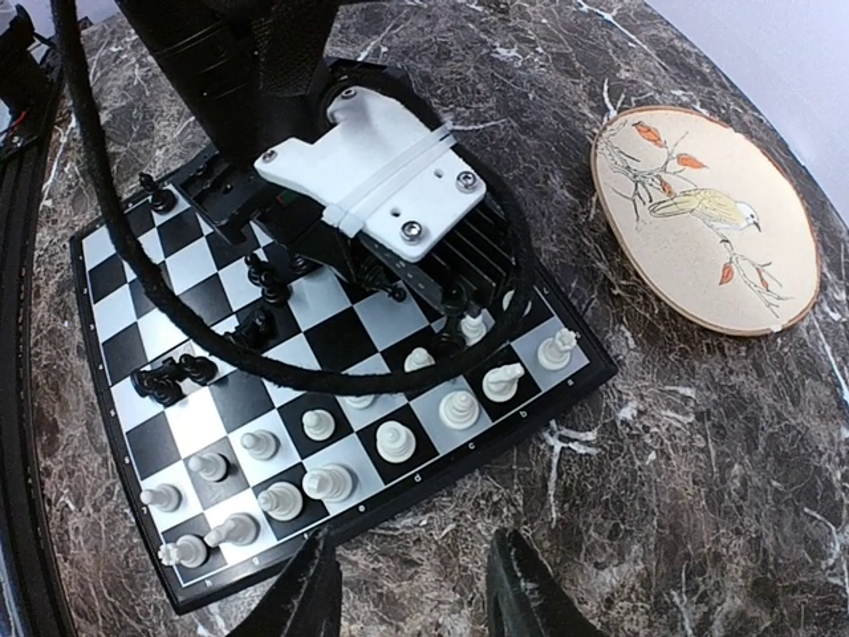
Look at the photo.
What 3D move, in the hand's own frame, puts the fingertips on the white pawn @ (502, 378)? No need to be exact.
right 0.04 m, down 0.04 m and forward 0.13 m
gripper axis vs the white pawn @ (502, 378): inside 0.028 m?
no
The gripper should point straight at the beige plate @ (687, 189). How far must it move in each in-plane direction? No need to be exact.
right 0.21 m and up 0.05 m
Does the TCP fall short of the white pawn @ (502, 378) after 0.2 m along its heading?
no
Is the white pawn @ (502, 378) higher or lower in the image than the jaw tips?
higher
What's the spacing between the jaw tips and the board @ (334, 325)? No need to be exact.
~0.17 m
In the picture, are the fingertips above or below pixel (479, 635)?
above
